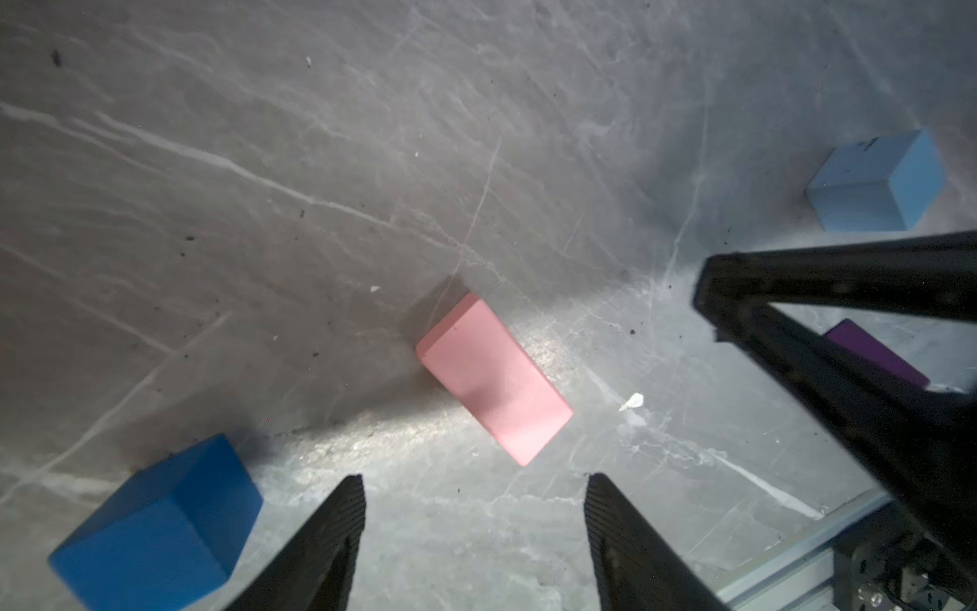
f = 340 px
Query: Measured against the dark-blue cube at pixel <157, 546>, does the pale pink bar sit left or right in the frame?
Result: Right
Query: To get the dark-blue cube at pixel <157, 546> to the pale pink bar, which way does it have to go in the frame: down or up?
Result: Up
